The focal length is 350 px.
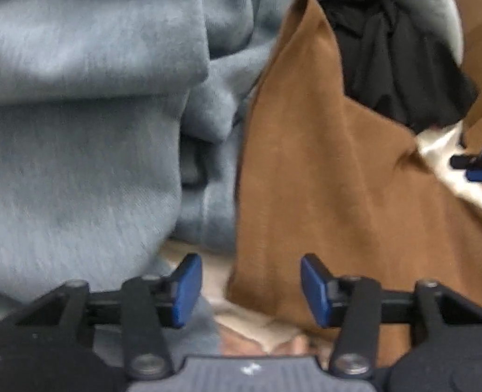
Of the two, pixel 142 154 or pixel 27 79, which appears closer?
pixel 27 79

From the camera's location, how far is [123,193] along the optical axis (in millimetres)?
150

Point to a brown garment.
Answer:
(329,187)

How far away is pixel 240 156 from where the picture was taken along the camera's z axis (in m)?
0.184

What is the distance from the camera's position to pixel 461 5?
19.14 inches

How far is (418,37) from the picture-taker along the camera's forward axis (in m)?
0.354

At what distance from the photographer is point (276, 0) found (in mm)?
189

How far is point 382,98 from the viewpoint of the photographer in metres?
0.313

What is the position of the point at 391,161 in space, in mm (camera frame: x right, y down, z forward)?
(131, -29, 280)

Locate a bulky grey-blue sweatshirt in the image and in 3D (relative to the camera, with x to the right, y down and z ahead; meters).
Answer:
[57,75], at (-0.066, -0.042, 0.105)

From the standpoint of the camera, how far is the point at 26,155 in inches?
5.04

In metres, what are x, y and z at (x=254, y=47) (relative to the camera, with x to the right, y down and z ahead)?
(0.007, -0.084, 0.186)

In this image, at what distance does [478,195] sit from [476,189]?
0.043 ft

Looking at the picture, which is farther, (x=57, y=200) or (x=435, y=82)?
(x=435, y=82)

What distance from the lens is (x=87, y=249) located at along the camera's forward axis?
0.136m

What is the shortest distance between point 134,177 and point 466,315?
138mm

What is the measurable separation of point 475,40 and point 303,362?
695 millimetres

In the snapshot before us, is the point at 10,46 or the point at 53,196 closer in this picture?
the point at 10,46

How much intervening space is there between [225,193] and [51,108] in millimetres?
95
